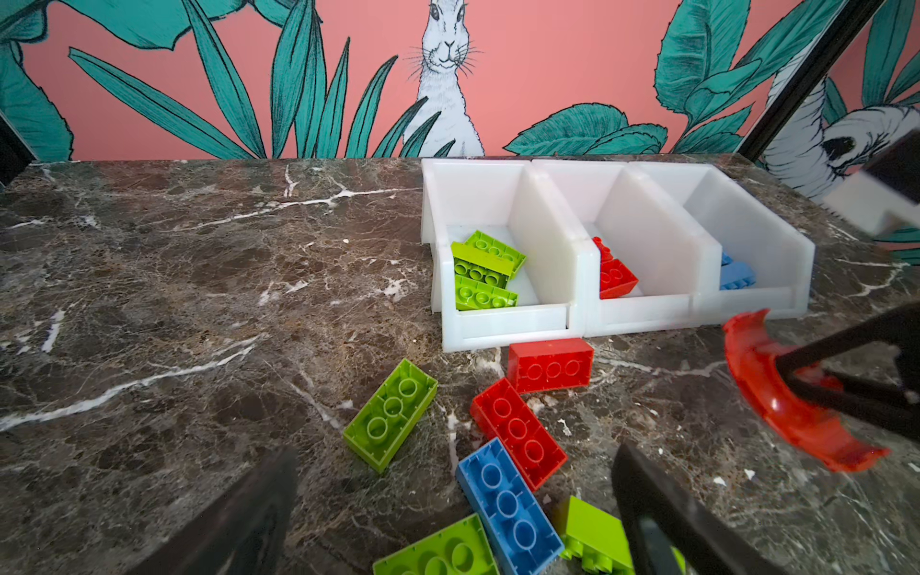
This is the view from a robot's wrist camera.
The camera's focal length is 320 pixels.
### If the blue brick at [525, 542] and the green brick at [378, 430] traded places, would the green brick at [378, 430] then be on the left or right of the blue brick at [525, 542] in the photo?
right

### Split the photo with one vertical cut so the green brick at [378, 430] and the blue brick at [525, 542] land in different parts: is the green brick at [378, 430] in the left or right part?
left

